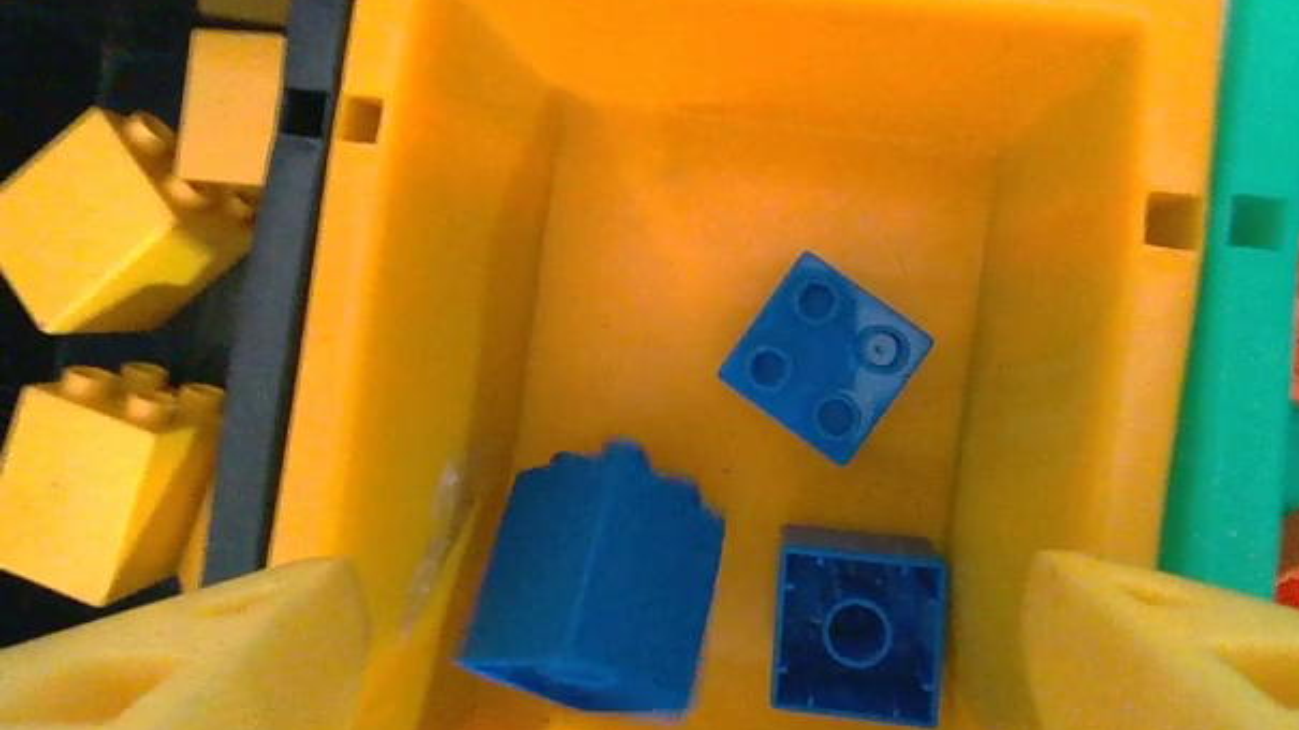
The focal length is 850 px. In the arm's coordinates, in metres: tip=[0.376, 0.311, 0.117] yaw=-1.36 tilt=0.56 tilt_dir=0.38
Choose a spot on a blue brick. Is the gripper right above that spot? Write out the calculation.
Blue brick: at (593, 602)
Where the gripper would land: (735, 477)
Offset right in the picture ≈ -0.021 m
Offset up in the picture ≈ -0.013 m
Picture right, in the arm's axes = (cos(yaw), sin(yaw)) = (cos(-1.36), sin(-1.36)) = (0.209, -0.978)
Picture up, in the arm's axes = (-sin(yaw), cos(yaw)) = (0.978, 0.209)
Move = offset right * picture right + offset up * picture up = -0.021 * (0.209, -0.978) + (-0.013) * (0.978, 0.209) = (-0.017, 0.018) m
New position = tip + move = (0.376, 0.311) + (-0.017, 0.018) = (0.359, 0.329) m
Length of the move = sqrt((-0.017)^2 + 0.018^2) = 0.025 m
Lined up (within 0.02 m)? 0.025 >= 0.02, so no
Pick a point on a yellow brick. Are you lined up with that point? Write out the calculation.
Yellow brick: at (112, 241)
Where the gripper would land: (735, 477)
Offset right in the picture ≈ -0.128 m
Offset up in the picture ≈ 0.053 m
Picture right, in the arm's axes = (cos(yaw), sin(yaw)) = (cos(-1.36), sin(-1.36)) = (0.209, -0.978)
Picture up, in the arm's axes = (-sin(yaw), cos(yaw)) = (0.978, 0.209)
Move = offset right * picture right + offset up * picture up = -0.128 * (0.209, -0.978) + 0.053 * (0.978, 0.209) = (0.025, 0.136) m
New position = tip + move = (0.376, 0.311) + (0.025, 0.136) = (0.401, 0.447) m
Length of the move = sqrt(0.025^2 + 0.136^2) = 0.138 m
Lined up (within 0.02 m)? 0.138 >= 0.02, so no
